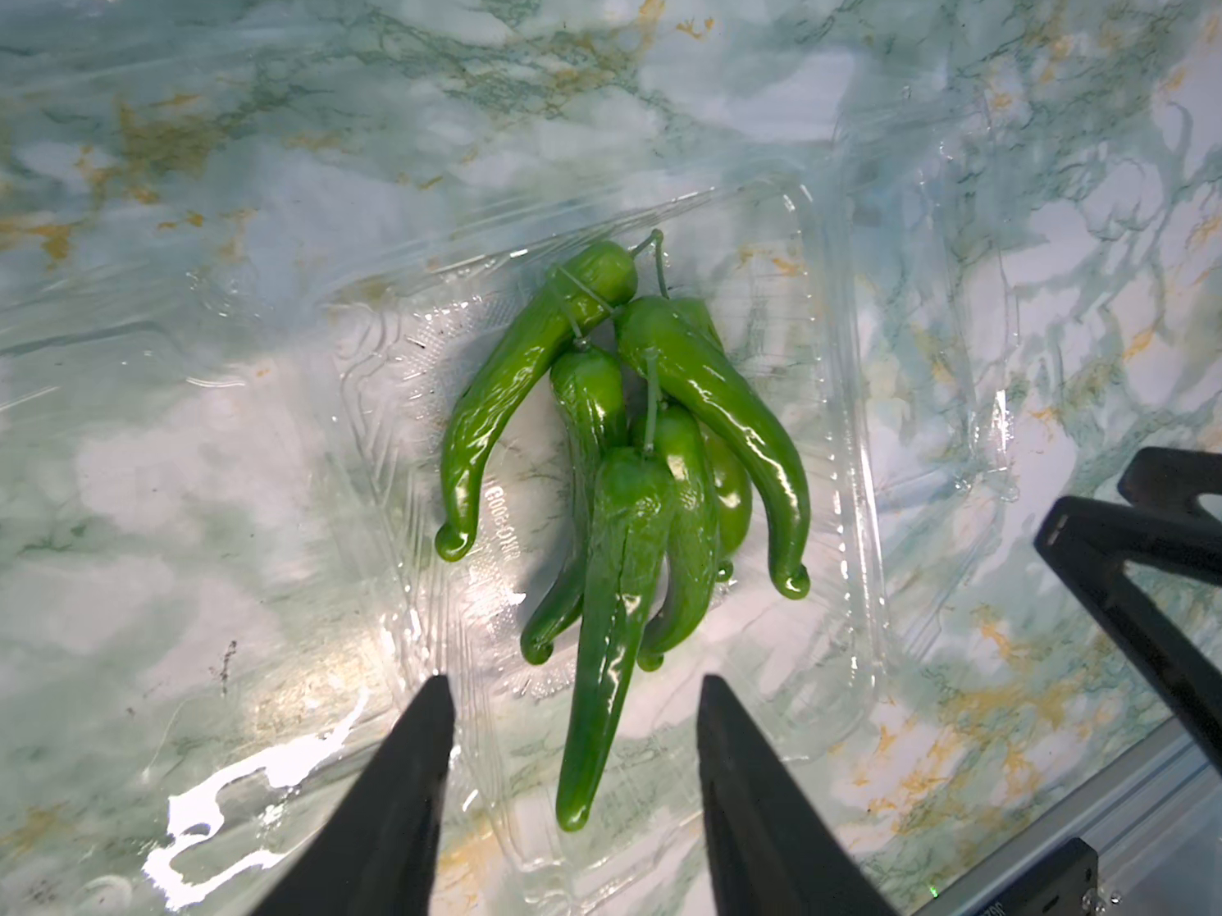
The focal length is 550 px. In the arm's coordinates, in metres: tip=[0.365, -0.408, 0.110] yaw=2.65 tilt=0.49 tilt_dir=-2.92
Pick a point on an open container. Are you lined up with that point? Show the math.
Open container: pixel (848, 408)
Going straight down, the gripper lands at: (460, 528)
Gap right in the picture ~ 0.160 m
Gap up in the picture ~ 0.025 m
Picture right, in the arm's axes = (cos(yaw), sin(yaw)) = (cos(2.65), sin(2.65)) = (-0.882, 0.472)
Picture up, in the arm's axes = (-sin(yaw), cos(yaw)) = (-0.472, -0.882)
Move = gap right * picture right + gap up * picture up = 0.160 * (-0.882, 0.472) + 0.025 * (-0.472, -0.882) = (-0.153, 0.053) m
Goal = tip + move = (0.365, -0.408) + (-0.153, 0.053) = (0.212, -0.355) m
Length of the move = sqrt((-0.153)**2 + 0.053**2) = 0.162 m
Lined up (within 0.02 m)? 0.162 >= 0.02, so no
